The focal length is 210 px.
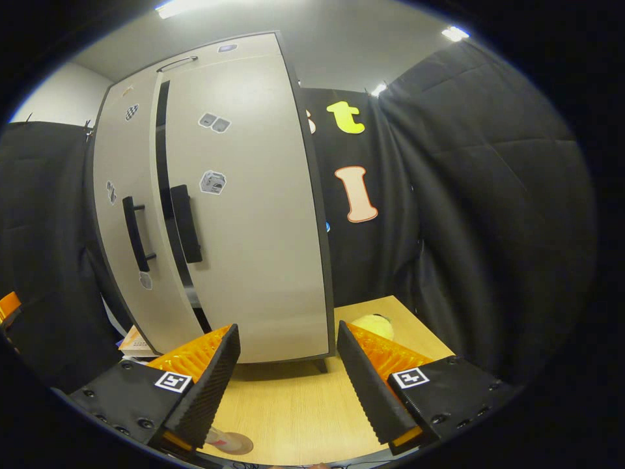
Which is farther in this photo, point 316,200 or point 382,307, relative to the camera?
point 382,307

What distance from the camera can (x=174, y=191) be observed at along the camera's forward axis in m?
0.243

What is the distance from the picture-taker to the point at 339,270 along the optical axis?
98.6 cm

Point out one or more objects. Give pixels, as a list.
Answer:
- table (291, 404)
- round coaster (236, 445)

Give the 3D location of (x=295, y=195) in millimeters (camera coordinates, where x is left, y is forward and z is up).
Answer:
(27, 343, 76)

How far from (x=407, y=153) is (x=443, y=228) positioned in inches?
19.69

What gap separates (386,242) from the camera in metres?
1.070

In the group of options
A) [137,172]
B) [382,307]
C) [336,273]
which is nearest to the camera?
[137,172]

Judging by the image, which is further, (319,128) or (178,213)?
(319,128)

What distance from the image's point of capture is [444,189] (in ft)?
2.603

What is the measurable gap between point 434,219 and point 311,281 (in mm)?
823

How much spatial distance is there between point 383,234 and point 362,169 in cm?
40.5

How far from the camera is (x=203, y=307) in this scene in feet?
1.044

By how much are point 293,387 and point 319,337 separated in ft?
0.787

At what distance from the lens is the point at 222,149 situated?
0.286m

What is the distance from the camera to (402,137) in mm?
991

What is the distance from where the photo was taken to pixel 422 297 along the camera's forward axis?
936mm

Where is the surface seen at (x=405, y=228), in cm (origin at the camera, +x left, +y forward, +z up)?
(-50.1, 103.6, 3.9)
